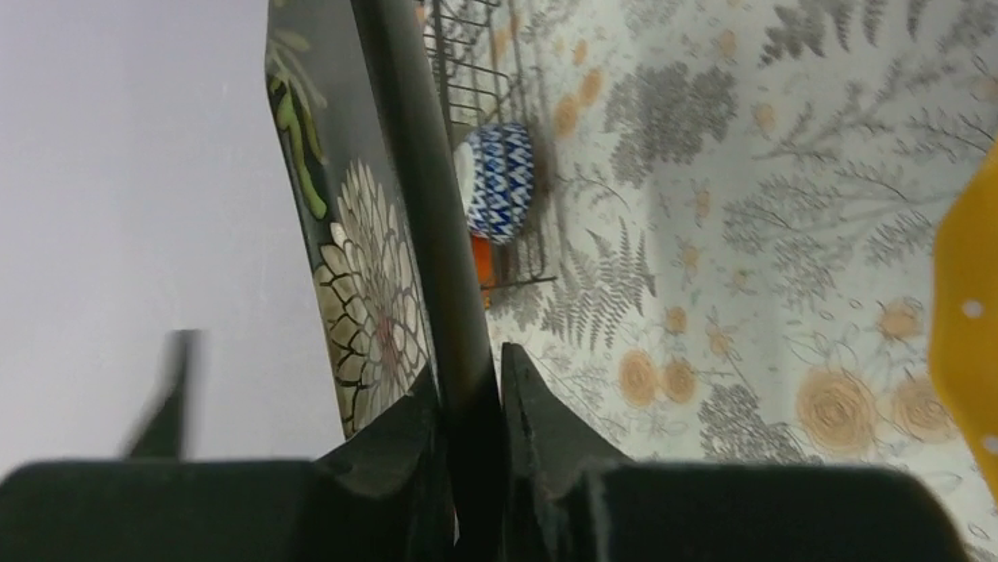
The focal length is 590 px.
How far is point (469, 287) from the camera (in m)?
0.103
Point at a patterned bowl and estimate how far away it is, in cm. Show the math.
Position in the image: (496, 153)
Opposite edges: (493, 124), (493, 242)
Apparent span = 242 − 124 = 118 px
Actual span ≈ 10.6 cm
Depth = focal length × actual span / apparent span = 590 × 10.6 / 118 = 53.0 cm
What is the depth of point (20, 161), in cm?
72.8
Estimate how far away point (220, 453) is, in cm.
80.5
